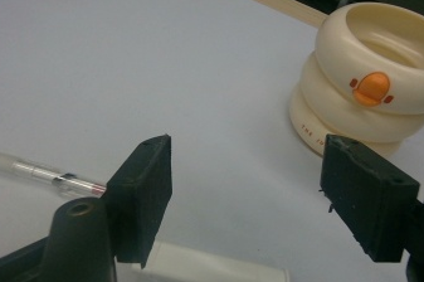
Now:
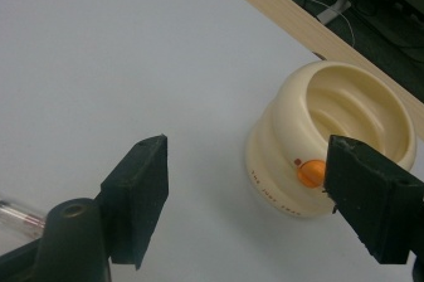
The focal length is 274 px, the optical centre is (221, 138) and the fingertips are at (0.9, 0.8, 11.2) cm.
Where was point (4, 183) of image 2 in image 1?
[69, 159]
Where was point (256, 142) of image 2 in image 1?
[300, 97]
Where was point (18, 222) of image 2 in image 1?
[86, 191]
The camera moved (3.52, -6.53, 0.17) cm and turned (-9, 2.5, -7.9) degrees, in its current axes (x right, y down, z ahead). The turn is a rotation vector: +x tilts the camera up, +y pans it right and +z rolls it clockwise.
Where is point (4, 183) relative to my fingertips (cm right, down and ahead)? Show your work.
Same point in image 1: (69, 159)
Lens distortion: small
Without the rotation = (69, 159) rotated by (9, -2.5, 7.9) degrees = (53, 93)
Shift in y = 93 - 183 = -90 px
Pixels from centre = 93 - 138 = -45 px
Depth = (focal length * move down - pixels from centre * move ahead) / shift = (274 * (-6.53) - (-45) * 0.17) / (-90) = (-1789.22 - (-7.65)) / (-90) = -1781.57 / (-90) = 19.8 cm
Right of the camera ~ -15.9 cm
Down from the camera ~ 3.2 cm
From the fingertips = (right, down, depth) - fingertips = (-15.9, 3.2, 19.8) - (0.9, 0.8, 11.2) = (-16.8, 2.4, 8.6) cm
Would closing now pinch that exact spot? no
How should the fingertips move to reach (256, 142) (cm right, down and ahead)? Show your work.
Same point in image 1: (300, 97)
Lens distortion: small
Without the rotation = (300, 97) rotated by (9, -2.5, 7.9) degrees = (298, 63)
Shift in y = 63 - 142 = -79 px
Pixels from centre = 63 - 138 = -75 px
Depth = (focal length * move down - pixels from centre * move ahead) / shift = (274 * (-6.53) - (-75) * 0.17) / (-79) = (-1789.22 - (-12.75)) / (-79) = -1776.47 / (-79) = 22.5 cm
Right of the camera = (x - centre x) * depth / focal length = (256 - 221) * 22.5 / 274 = 2.9 cm
Down from the camera = (y - centre y) * depth / focal length = (142 - 138) * 22.5 / 274 = 0.3 cm
From the fingertips = (right, down, depth) - fingertips = (2.9, 0.3, 22.5) - (0.9, 0.8, 11.2) = (2.0, -0.5, 11.3) cm
Would closing now pinch that exact spot? no
